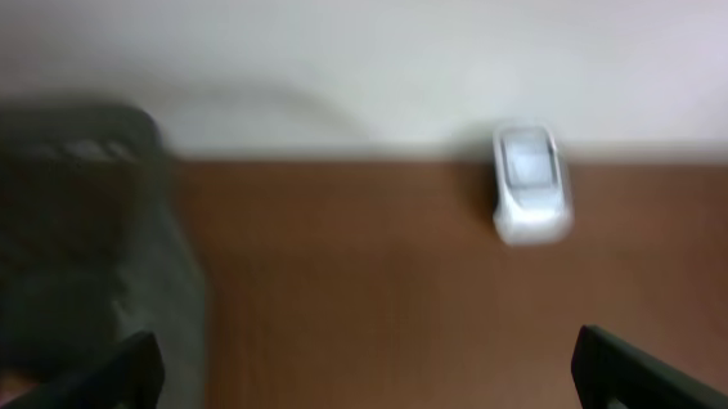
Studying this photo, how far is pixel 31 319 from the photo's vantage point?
47.9cm

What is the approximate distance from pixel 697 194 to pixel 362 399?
1.988 feet

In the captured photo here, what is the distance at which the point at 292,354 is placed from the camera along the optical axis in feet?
1.689

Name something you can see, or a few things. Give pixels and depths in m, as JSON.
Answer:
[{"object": "basket", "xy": [73, 255], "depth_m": 0.500}, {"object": "scanner", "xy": [527, 183], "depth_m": 0.562}]

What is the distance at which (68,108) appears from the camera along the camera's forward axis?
0.318m

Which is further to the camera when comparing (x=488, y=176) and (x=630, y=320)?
(x=488, y=176)

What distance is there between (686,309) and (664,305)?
0.030 meters

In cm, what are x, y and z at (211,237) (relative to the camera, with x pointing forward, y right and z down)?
(58.2, -21.1, 4.6)

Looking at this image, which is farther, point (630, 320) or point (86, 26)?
point (630, 320)

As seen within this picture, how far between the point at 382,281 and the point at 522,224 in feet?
0.694

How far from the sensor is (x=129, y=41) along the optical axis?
0.450m

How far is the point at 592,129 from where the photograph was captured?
0.629m

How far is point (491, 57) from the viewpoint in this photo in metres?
0.493

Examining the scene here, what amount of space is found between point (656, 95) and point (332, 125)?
45.4 centimetres

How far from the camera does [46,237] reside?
469mm

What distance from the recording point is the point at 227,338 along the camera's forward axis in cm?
52.0

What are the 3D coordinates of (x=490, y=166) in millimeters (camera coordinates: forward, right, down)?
(655, 200, -60)

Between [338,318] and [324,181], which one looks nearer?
[338,318]
